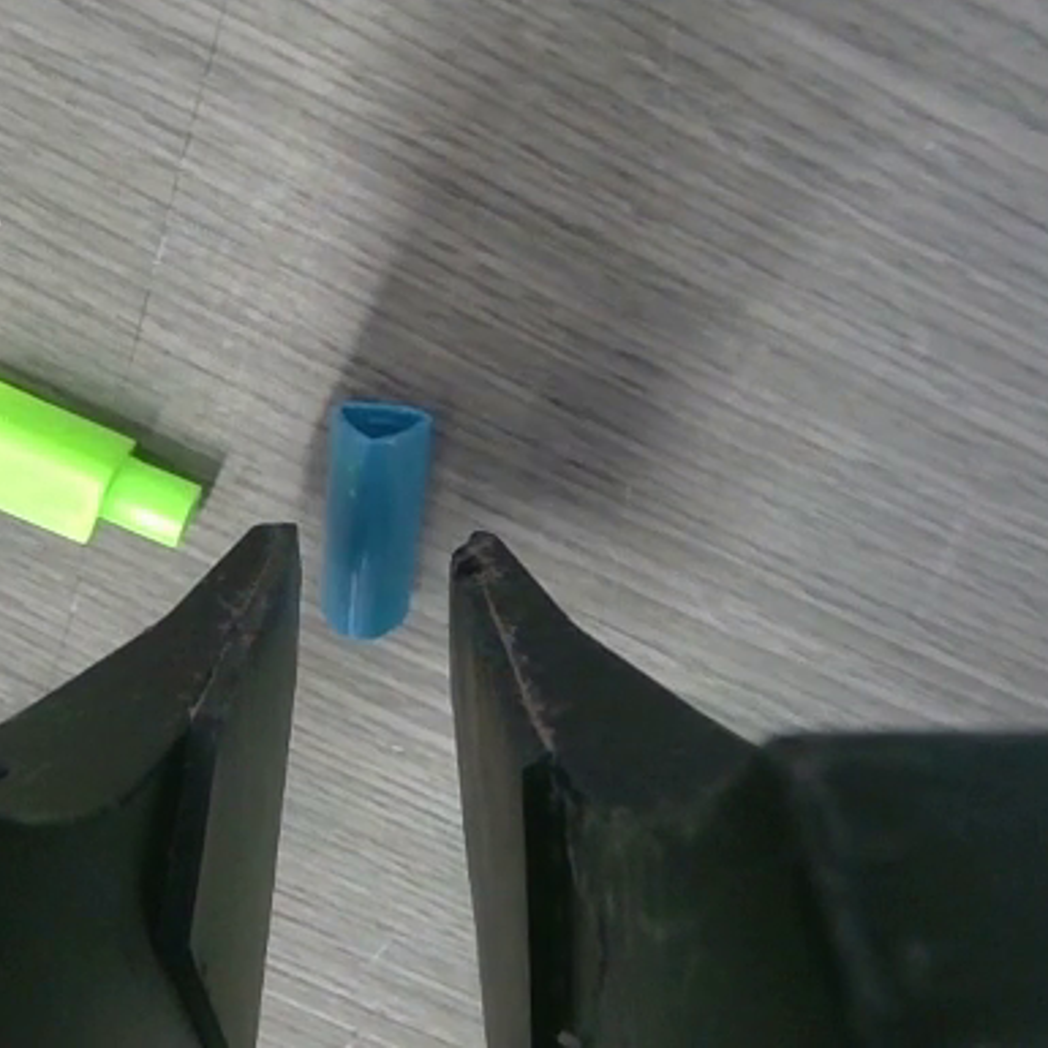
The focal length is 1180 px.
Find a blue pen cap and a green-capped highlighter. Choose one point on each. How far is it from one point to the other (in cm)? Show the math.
Blue pen cap: at (382, 434), depth ~ 15.2 cm
Green-capped highlighter: at (23, 455), depth ~ 15.1 cm
Gap in the image plane ~ 4.6 cm
Depth gap = 15.2 - 15.1 = 0.1 cm
Straight-line distance = sqrt(gap in the image plane**2 + depth gap**2) = sqrt(4.6**2 + 0.1**2) = 4.6 cm
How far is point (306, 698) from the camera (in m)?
0.175
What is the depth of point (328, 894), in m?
0.189
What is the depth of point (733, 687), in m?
0.166
